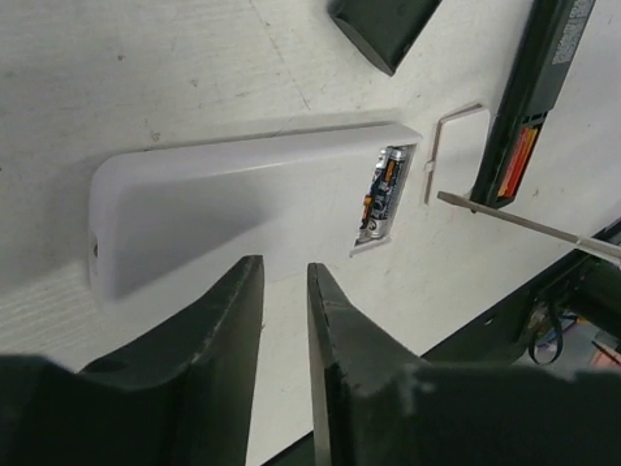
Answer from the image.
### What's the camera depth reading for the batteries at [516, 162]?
11.1 inches.

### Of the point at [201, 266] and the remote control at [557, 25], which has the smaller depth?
The point at [201, 266].

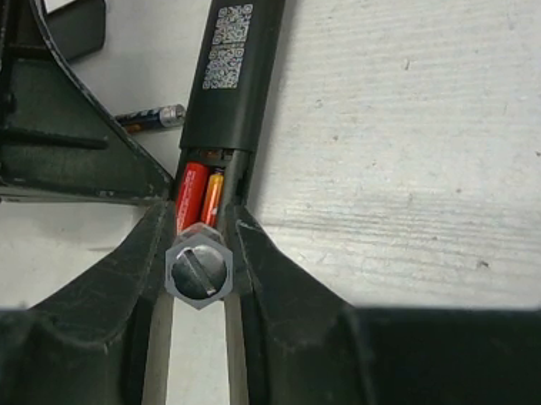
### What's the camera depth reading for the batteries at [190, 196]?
9.2 inches.

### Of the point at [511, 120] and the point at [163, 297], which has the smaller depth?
The point at [163, 297].

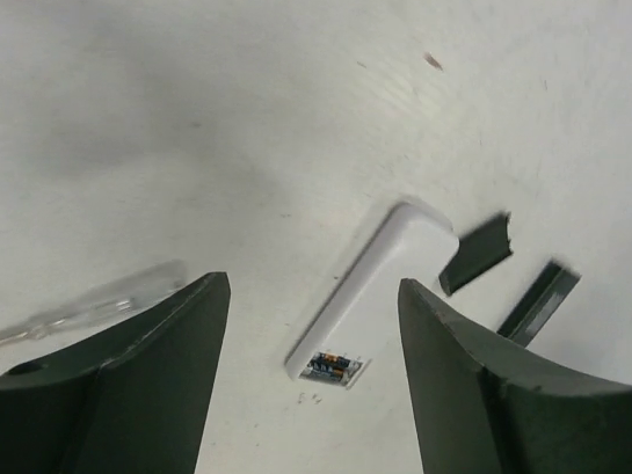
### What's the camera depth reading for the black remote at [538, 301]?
14.5 inches.

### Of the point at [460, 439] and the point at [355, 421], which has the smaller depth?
The point at [460, 439].

